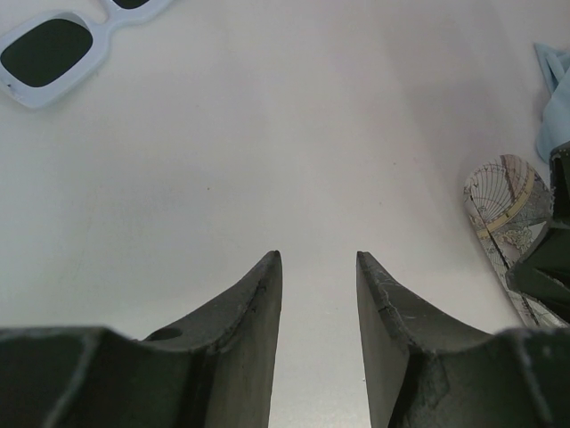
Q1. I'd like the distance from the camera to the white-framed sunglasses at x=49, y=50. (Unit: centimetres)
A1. 24.0

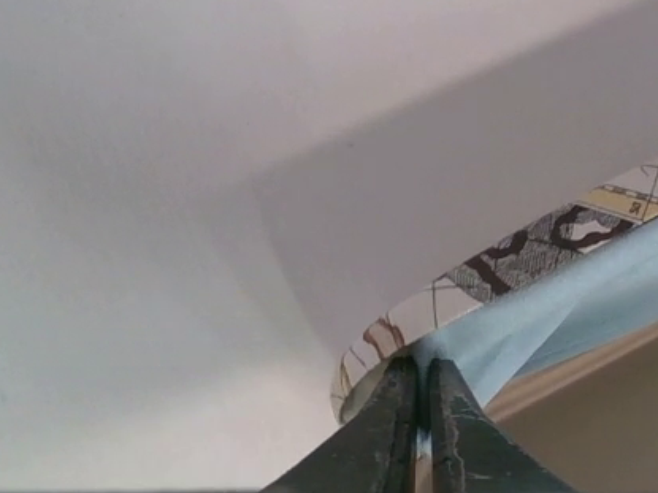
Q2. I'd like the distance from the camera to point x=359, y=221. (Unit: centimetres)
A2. 18.5

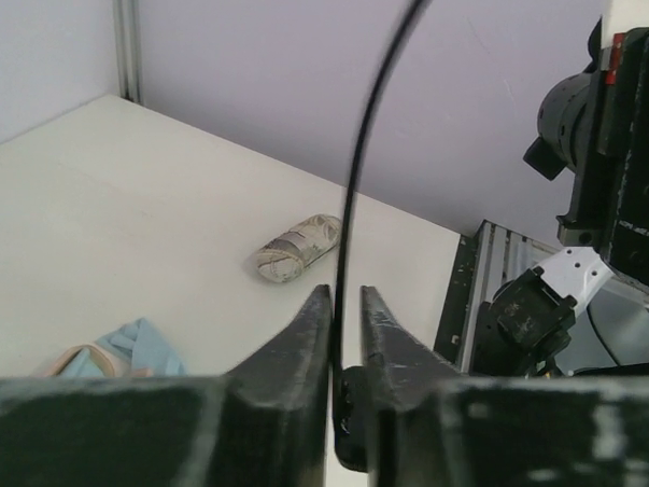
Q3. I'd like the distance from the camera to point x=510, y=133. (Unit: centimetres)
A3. 73.0

